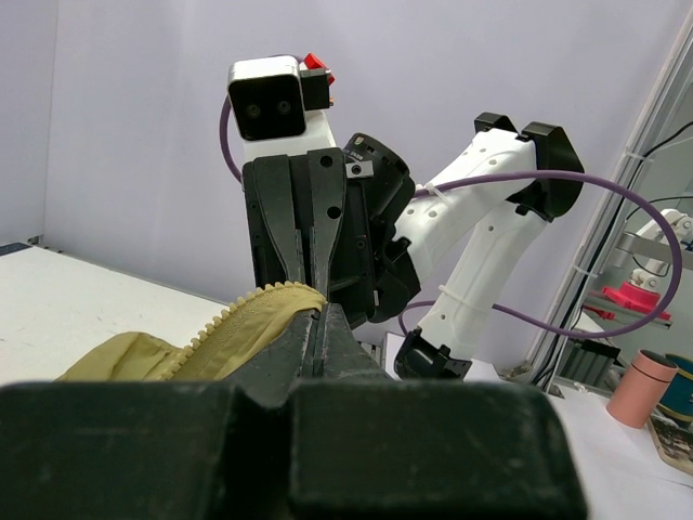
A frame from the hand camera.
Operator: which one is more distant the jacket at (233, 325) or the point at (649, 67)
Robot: The point at (649, 67).
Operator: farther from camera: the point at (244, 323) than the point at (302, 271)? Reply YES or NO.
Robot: NO.
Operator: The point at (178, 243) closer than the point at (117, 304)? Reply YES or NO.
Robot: NO.
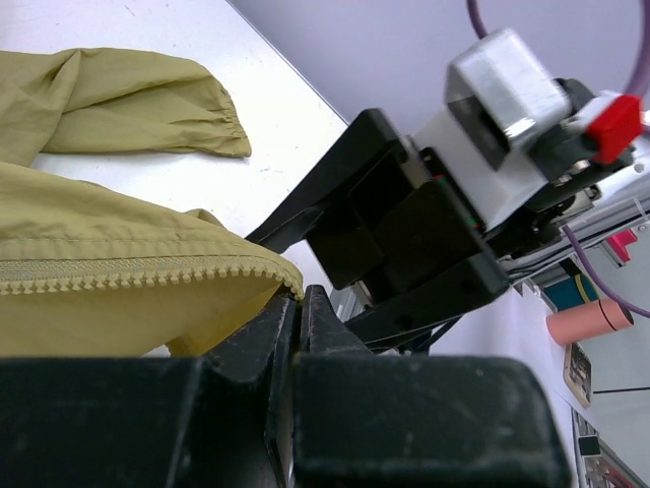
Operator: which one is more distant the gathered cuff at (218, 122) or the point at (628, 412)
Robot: The point at (628, 412).
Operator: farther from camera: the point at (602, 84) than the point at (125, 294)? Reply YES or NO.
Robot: YES.
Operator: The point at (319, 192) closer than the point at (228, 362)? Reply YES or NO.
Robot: NO.
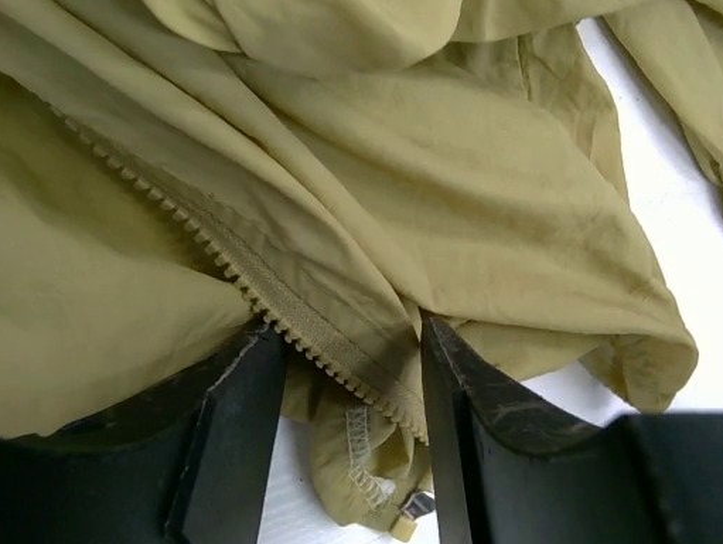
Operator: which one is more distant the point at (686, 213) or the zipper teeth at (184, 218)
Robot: The point at (686, 213).
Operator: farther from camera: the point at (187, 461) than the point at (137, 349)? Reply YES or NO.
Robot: NO.
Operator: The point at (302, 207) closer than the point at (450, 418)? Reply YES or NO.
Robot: NO.
